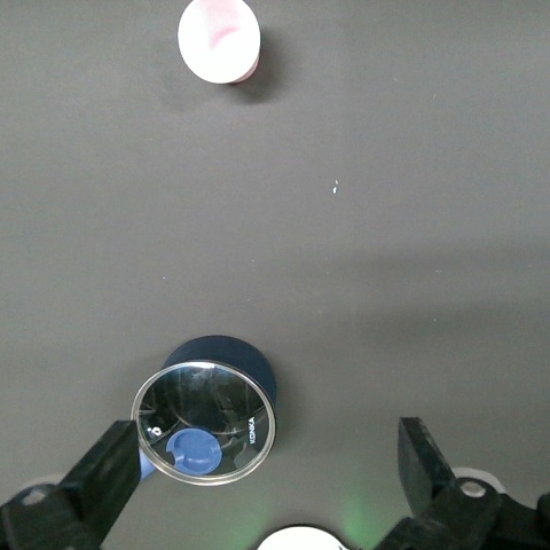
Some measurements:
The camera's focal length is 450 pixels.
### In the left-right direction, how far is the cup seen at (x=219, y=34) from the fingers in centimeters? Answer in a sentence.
The left/right gap between the gripper fingers and the cup seen at (x=219, y=34) measures 7.0 cm left.

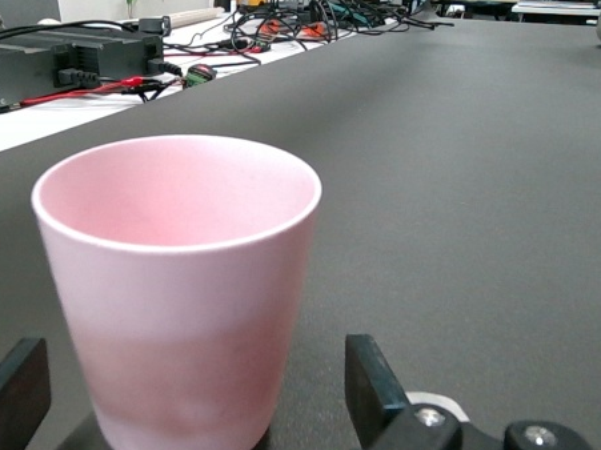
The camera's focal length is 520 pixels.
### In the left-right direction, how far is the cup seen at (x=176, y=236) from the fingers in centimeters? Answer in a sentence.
The left/right gap between the gripper fingers and the cup seen at (x=176, y=236) measures 0.9 cm left.

